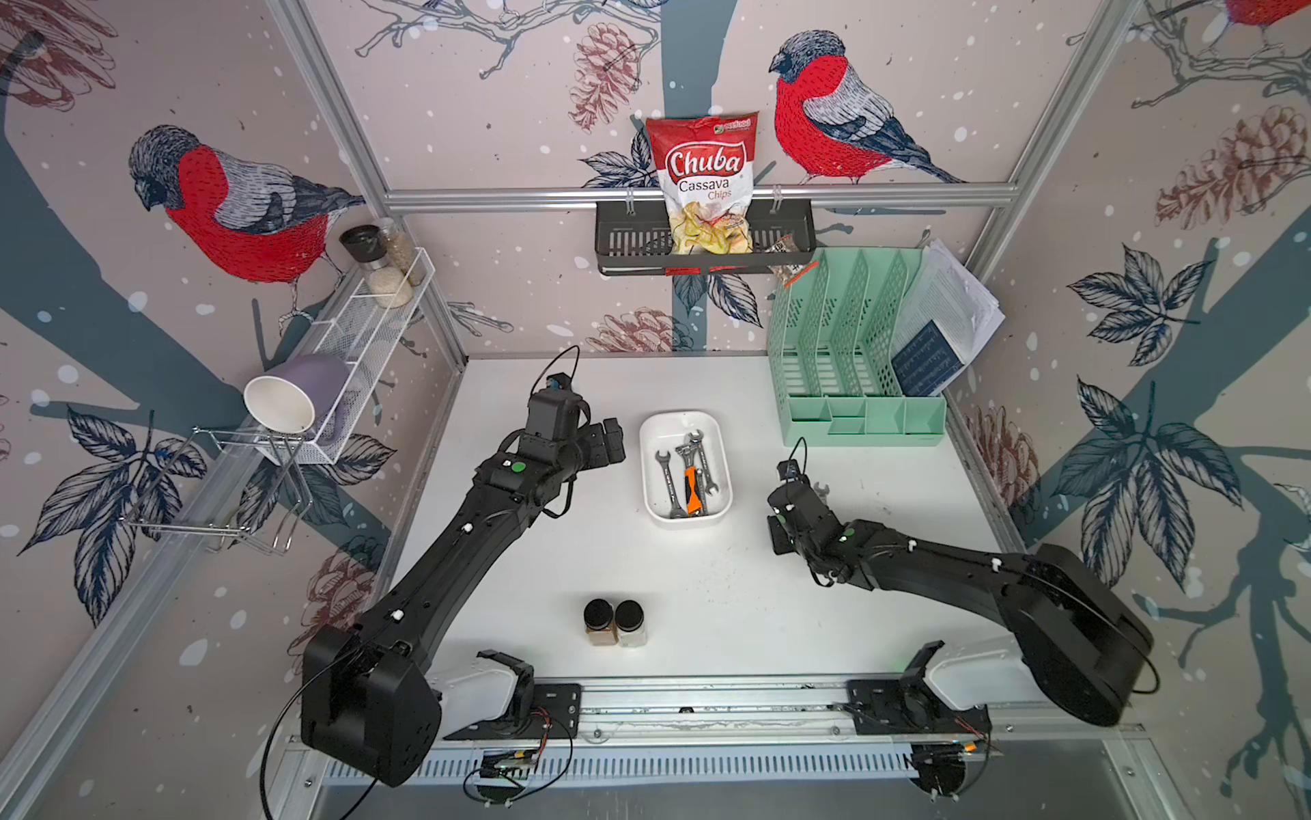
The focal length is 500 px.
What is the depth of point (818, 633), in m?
0.829
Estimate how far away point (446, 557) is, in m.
0.473
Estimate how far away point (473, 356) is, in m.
1.265
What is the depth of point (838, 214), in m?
1.025
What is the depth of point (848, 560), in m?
0.625
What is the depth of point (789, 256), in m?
0.917
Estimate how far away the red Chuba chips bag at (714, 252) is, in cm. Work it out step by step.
True span ≈ 13.4 cm
Edge pixels: (677, 252), (750, 252)
Span in the image = 750 - 677 = 73 px
Depth = focal length · true span / span in the image = 500 · 13.4 / 73 = 91.8 cm
